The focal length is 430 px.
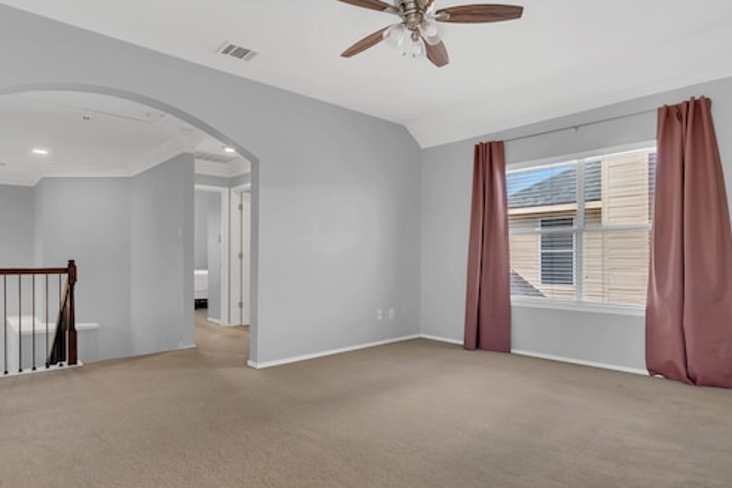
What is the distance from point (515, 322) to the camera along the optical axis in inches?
194

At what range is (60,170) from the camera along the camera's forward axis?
7599mm

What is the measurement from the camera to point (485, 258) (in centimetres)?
509

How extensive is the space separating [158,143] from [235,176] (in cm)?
140

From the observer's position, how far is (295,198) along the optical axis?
4582mm

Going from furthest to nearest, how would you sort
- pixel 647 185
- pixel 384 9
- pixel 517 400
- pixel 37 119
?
pixel 37 119
pixel 647 185
pixel 517 400
pixel 384 9

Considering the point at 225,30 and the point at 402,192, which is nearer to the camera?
the point at 225,30

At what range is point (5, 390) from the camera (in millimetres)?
3428

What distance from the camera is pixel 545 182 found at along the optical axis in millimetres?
4843

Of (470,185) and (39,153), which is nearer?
(470,185)

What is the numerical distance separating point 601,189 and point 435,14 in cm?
278

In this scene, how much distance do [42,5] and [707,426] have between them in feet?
17.6

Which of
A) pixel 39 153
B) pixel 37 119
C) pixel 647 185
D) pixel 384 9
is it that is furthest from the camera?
pixel 39 153

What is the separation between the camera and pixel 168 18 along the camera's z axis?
320 cm

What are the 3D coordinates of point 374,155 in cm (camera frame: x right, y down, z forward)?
(11, -111, 541)

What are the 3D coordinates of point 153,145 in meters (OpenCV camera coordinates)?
(-3.08, -1.43, 6.27)

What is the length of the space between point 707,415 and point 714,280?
3.99 ft

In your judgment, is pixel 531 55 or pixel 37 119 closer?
pixel 531 55

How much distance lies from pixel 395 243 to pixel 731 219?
339 cm

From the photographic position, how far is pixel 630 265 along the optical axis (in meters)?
4.19

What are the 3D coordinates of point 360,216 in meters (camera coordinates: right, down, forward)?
(-0.06, -0.33, 5.24)

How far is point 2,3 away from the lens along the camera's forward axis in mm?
2999

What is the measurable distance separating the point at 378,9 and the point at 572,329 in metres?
3.67
